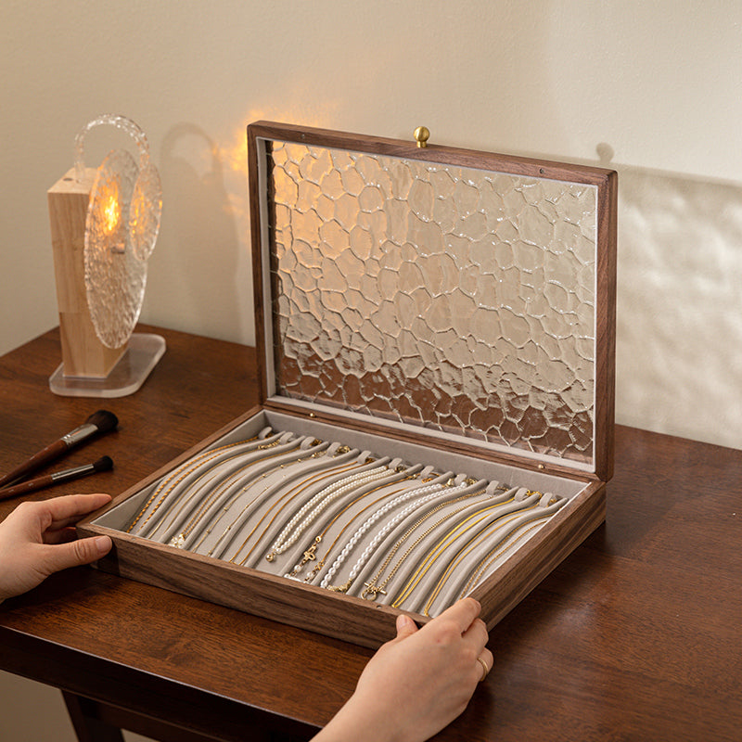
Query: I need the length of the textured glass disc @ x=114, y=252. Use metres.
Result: about 0.19 metres
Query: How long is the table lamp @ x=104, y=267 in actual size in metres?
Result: about 0.28 metres
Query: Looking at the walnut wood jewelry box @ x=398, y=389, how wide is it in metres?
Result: about 0.35 metres
